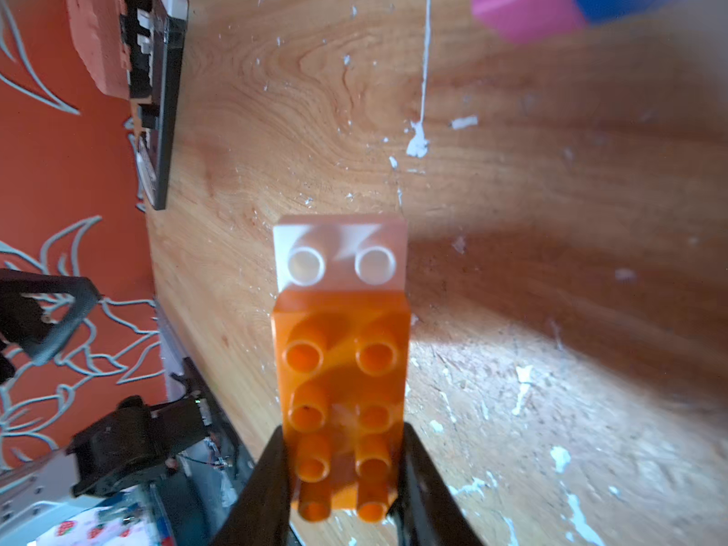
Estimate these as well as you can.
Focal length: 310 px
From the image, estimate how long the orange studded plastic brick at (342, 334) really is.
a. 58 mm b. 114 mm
a
